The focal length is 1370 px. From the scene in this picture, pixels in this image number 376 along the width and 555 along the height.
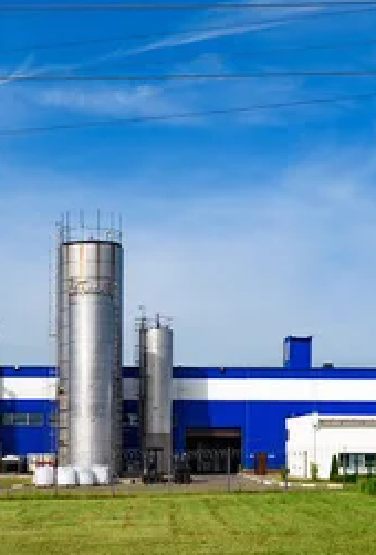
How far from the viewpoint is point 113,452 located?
8051cm

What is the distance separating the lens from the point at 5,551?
2878cm

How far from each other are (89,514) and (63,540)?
1124cm

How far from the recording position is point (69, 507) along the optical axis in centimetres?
4760

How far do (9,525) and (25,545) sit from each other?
288 inches

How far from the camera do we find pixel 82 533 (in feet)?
113

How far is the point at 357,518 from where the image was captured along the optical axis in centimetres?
4061

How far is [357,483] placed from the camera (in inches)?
2569

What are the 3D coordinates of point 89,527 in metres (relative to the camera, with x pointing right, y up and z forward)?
(-2.60, -6.53, 36.84)

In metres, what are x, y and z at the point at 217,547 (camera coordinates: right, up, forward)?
(0.61, -5.67, 29.82)

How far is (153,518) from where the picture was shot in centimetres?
4083

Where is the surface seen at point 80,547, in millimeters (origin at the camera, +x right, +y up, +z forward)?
(-2321, -5769, 30168)

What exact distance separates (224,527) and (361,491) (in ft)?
80.3

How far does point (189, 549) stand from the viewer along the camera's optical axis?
29345 mm

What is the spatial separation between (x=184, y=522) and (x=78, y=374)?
41.8 meters

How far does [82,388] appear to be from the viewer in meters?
79.7
